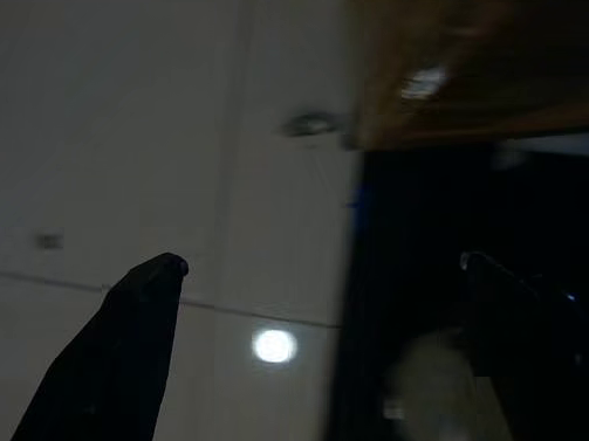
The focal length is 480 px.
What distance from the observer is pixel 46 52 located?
0.841m

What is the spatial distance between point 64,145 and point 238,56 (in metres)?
0.335

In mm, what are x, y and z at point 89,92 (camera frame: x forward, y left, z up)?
(822, 355, 222)

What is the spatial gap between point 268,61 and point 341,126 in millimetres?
169

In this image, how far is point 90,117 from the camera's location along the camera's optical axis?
816mm

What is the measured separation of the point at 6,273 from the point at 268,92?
541 mm

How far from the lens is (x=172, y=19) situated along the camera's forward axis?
0.819 m

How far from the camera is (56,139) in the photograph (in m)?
0.819

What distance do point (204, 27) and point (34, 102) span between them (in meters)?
0.325

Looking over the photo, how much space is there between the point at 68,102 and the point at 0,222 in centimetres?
23.9

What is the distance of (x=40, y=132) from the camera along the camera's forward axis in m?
0.823

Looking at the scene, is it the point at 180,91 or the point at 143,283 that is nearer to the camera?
the point at 143,283

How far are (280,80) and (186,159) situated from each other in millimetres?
205

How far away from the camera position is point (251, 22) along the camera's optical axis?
81.1cm

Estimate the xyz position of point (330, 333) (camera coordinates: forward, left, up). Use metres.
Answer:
(0.734, -0.055, -0.172)

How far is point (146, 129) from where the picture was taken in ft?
2.646

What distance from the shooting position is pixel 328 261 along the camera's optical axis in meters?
0.744

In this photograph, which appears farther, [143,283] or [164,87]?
[164,87]

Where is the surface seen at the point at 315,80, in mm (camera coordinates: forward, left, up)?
(790, -35, 234)

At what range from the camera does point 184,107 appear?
805 mm

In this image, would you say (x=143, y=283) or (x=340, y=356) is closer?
(x=143, y=283)
